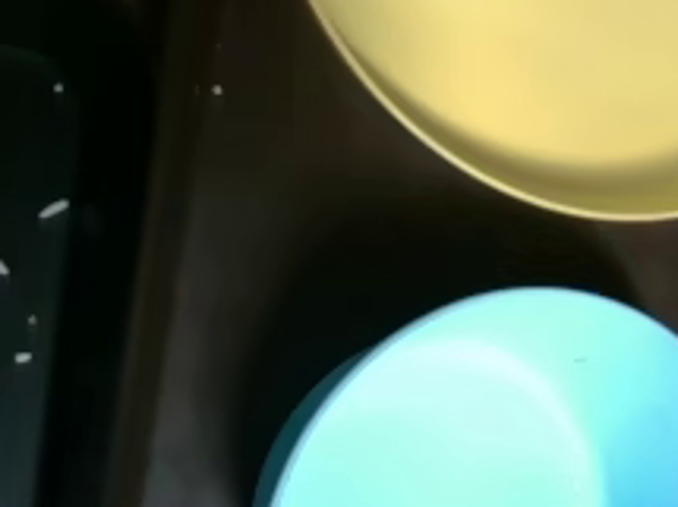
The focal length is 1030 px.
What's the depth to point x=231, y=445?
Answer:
24.0 centimetres.
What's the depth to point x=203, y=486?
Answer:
23.7 centimetres.
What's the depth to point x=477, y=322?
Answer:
23.3 centimetres.
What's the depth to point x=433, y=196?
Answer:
26.1 centimetres.
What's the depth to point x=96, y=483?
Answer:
20.5 centimetres.
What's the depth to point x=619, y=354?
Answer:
23.9 centimetres.
